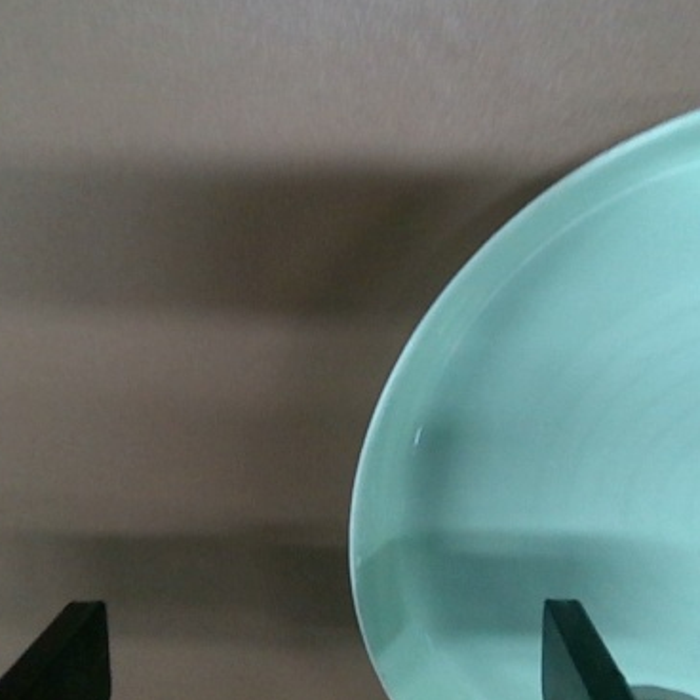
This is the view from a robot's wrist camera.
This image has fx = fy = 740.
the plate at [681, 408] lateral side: right
